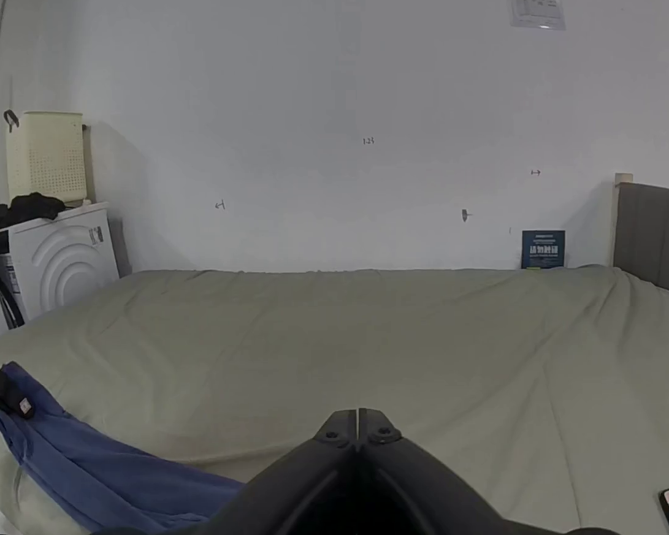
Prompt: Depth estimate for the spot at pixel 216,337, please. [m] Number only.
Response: 0.782

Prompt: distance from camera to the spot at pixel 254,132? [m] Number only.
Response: 1.300

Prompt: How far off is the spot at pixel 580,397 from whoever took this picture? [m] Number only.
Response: 0.440

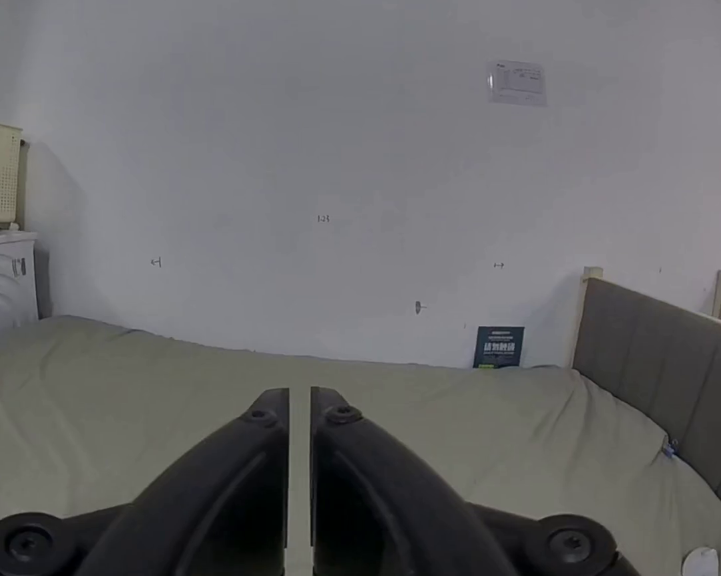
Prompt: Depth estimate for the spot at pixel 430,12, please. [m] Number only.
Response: 1.104

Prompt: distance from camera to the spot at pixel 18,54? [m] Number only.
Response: 1.128

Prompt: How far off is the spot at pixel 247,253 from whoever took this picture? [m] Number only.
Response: 1.285

